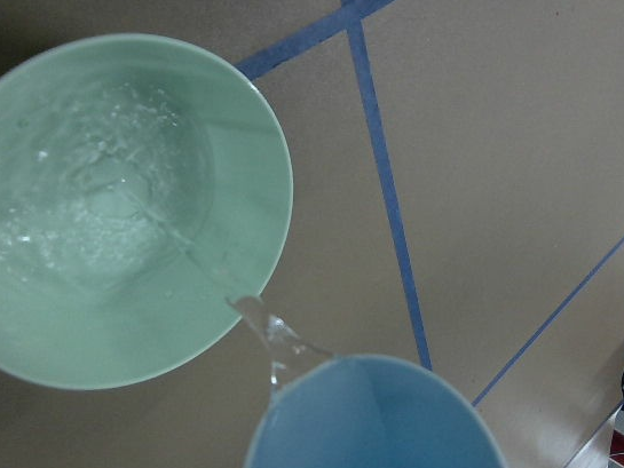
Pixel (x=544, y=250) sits 48 cm from the camera.
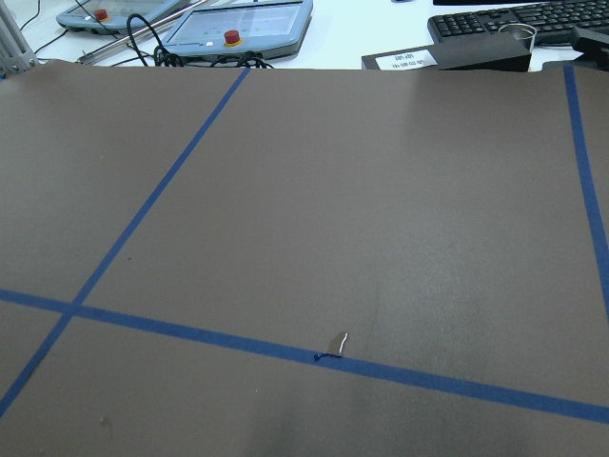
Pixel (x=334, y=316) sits 32 cm from the camera.
